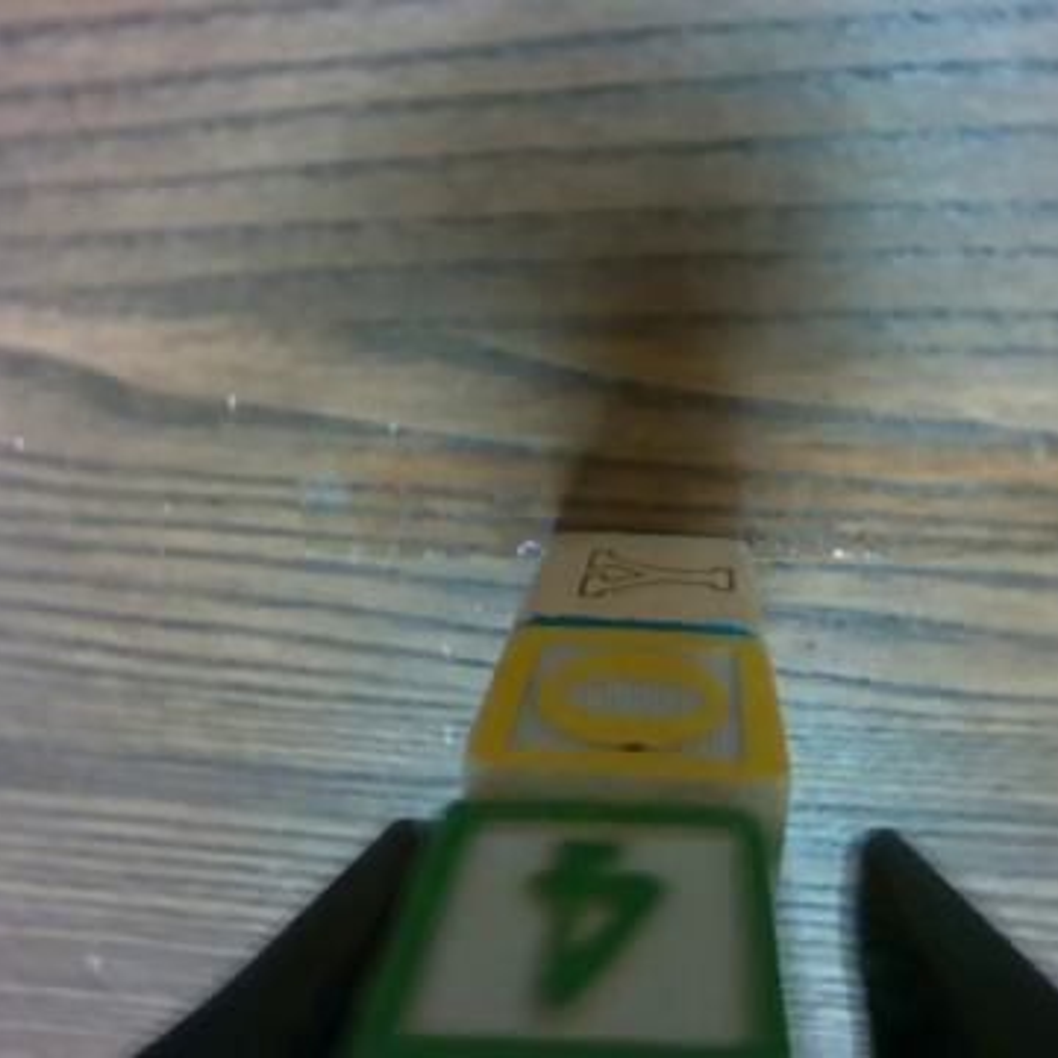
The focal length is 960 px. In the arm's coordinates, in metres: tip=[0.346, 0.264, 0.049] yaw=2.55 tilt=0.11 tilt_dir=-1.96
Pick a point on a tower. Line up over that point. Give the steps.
Tower: pixel (633, 709)
Going straight down, the gripper lands at: (683, 638)
Offset right in the picture ~ -0.004 m
Offset up in the picture ~ 0.015 m (measured parallel to the ground, though from here the point appears below the landing spot)
Picture right, in the arm's axes = (cos(yaw), sin(yaw)) = (cos(2.55), sin(2.55)) = (-0.830, 0.558)
Picture up, in the arm's axes = (-sin(yaw), cos(yaw)) = (-0.558, -0.830)
Move = offset right * picture right + offset up * picture up = -0.004 * (-0.830, 0.558) + 0.015 * (-0.558, -0.830) = (-0.005, -0.015) m
New position = tip + move = (0.346, 0.264) + (-0.005, -0.015) = (0.341, 0.249) m
Distance to move = sqrt((-0.005)**2 + (-0.015)**2) = 0.016 m
Lined up before the move (within 0.02 m)? 0.016 < 0.02, so yes
